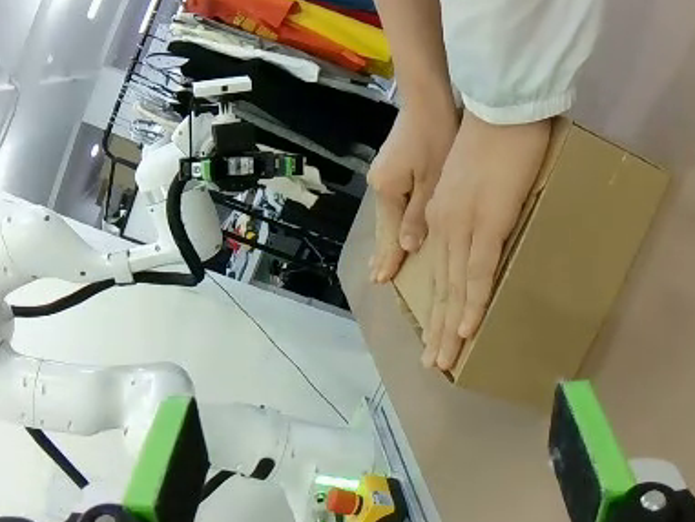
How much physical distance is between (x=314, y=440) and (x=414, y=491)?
7.79 inches

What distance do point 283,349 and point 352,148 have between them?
674 mm

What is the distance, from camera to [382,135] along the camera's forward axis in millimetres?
2122

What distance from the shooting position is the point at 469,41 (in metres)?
0.353

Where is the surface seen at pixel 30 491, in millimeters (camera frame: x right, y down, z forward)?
(-1100, 815, 2029)

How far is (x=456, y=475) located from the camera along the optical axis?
0.529 m

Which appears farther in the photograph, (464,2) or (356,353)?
(356,353)

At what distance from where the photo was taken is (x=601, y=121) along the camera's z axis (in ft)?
1.618

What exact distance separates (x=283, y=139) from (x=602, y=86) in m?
1.623

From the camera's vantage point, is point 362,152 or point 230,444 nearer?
point 230,444

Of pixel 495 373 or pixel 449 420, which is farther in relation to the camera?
pixel 449 420

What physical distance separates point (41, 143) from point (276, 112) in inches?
149.32

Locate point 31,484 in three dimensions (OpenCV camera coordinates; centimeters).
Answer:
(-108.7, 78.5, 202.7)

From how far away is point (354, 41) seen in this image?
191.0 cm

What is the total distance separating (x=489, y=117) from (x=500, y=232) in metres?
0.069

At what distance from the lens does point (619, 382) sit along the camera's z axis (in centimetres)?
38.3

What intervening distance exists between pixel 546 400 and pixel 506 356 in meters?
0.051

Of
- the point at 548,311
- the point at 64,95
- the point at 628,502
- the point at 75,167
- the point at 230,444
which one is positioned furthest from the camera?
the point at 75,167

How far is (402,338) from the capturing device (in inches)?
29.58

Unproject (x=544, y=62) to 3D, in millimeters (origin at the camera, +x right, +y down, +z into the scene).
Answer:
(110, -109, 345)

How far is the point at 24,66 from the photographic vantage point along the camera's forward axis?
3943 millimetres

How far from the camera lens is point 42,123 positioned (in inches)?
191.77

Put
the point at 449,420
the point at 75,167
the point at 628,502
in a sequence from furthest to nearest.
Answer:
the point at 75,167
the point at 449,420
the point at 628,502
